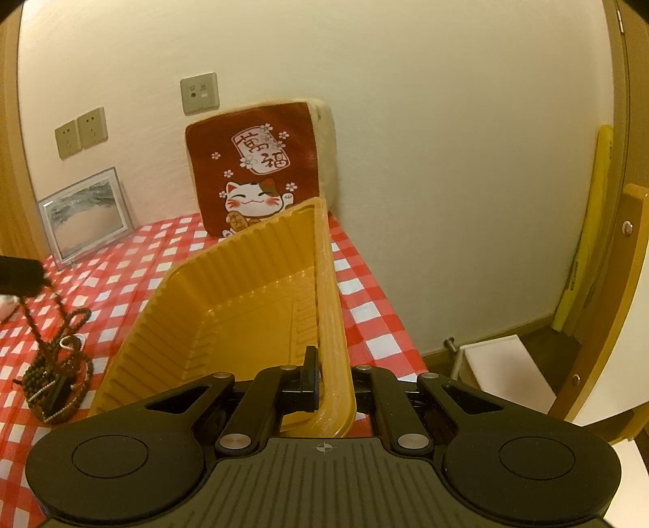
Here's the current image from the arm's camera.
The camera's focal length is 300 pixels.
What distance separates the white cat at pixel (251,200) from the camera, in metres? It's about 0.481 metres away.
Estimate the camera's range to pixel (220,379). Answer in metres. Roughly 0.084 metres from the viewpoint.
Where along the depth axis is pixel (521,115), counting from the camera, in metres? 0.679 metres from the camera.
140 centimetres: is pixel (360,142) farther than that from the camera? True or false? false
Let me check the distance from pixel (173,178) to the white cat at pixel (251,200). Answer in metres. Looks like 0.294 metres.
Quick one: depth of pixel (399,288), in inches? 36.1 inches.
